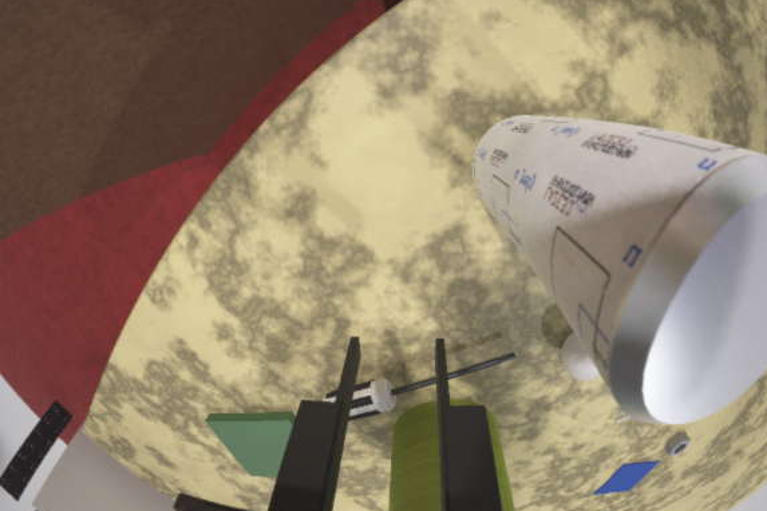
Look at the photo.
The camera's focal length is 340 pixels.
| the bulb located at <577, 360> horizontal side vs hand | Right. |
| fingertip-to-can located at <655, 253> distance | 12 cm. |
| horizontal and vertical TCP correction for the tile located at <254, 439> | Left 12 cm; down 14 cm. |
| the nut located at <675, 442> from gripper fingertips | 34 cm. |
